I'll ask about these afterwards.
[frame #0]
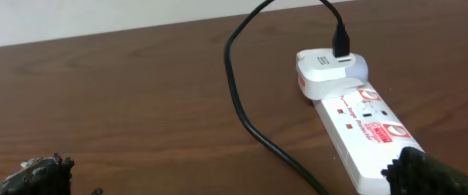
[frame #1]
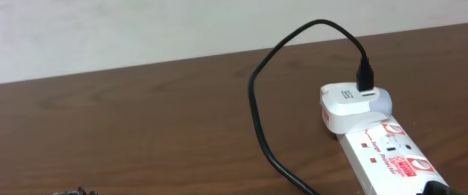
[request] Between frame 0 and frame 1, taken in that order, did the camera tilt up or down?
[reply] Up
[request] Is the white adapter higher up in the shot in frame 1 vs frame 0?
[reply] No
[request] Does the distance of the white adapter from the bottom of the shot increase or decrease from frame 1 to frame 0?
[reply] Increase
